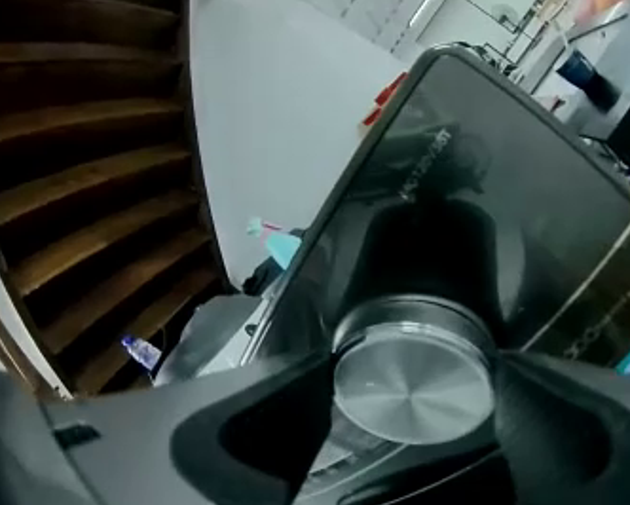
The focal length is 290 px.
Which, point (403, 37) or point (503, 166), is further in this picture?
point (403, 37)

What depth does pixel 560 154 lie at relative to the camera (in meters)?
0.06

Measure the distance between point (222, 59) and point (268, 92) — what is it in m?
0.36

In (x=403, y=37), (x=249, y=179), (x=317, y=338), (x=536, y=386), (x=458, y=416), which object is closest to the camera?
(x=536, y=386)

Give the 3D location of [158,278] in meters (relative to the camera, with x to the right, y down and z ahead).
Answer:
(-0.892, 0.157, 1.661)

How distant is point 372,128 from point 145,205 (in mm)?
1816

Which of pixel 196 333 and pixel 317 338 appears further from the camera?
pixel 196 333

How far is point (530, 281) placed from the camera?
8.0 cm

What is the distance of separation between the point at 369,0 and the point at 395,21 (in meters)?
1.50

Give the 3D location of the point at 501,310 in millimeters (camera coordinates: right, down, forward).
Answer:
(64, 23, 88)

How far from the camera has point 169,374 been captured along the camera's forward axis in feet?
2.33

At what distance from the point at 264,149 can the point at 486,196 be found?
174.2 centimetres

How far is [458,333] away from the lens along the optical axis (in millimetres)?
81

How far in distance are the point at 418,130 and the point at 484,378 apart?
8.6 cm

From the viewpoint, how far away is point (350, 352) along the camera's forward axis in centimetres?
9.8

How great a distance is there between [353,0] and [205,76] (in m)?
2.79

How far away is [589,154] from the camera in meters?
0.06

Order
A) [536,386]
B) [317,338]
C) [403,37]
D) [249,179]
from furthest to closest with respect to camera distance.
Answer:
[403,37] > [249,179] > [317,338] > [536,386]

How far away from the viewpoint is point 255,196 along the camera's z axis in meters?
1.82

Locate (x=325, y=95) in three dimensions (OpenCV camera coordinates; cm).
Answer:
(2.0, -86.1, 147.5)

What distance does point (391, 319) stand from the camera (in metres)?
0.09

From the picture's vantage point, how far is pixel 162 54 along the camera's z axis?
4.699 feet
